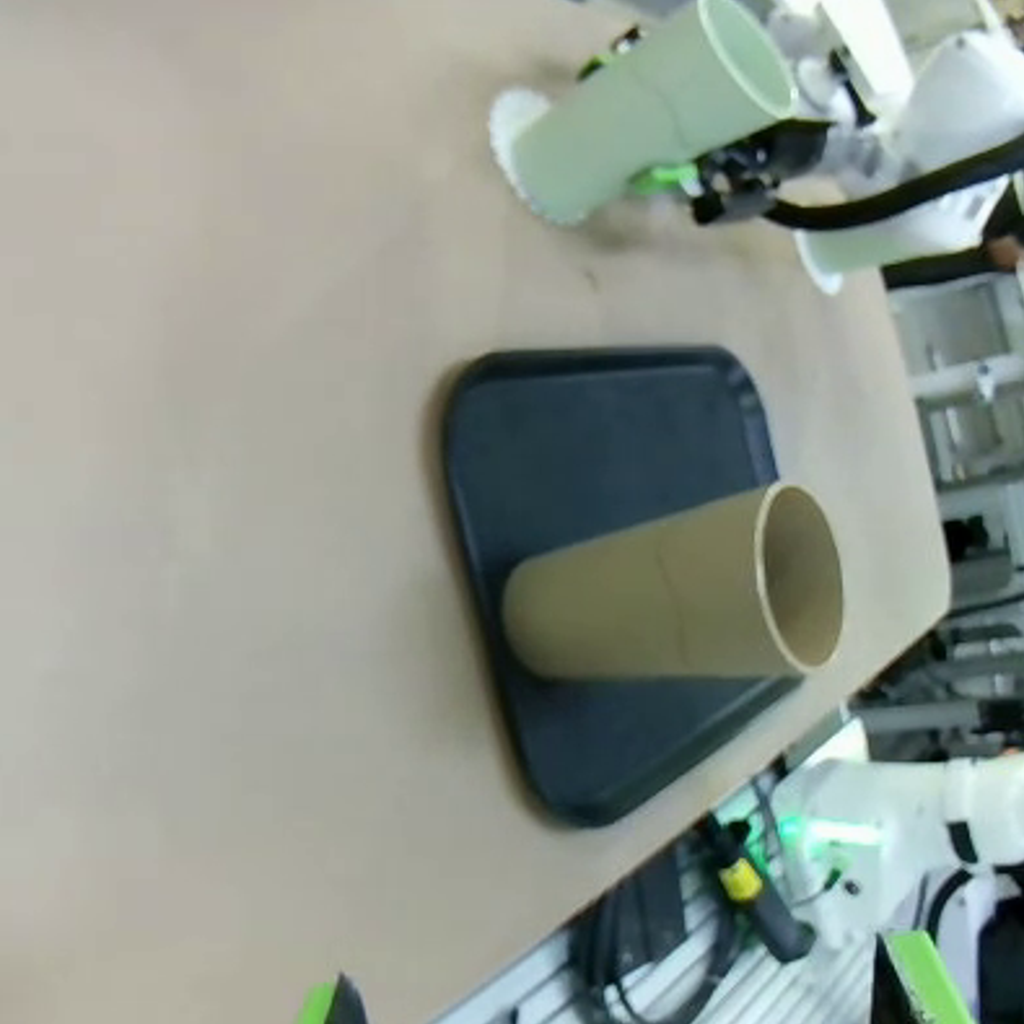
How broad is the tan cup at (724, 589)? (Unit: centimetres)
7.1 cm.
How far into the scene is the tan cup at (724, 589), counting from the camera? (Unit: centimetres)
38.4 cm.
How long do you think the tan cup at (724, 589) is? (Unit: centimetres)
16.8 cm.
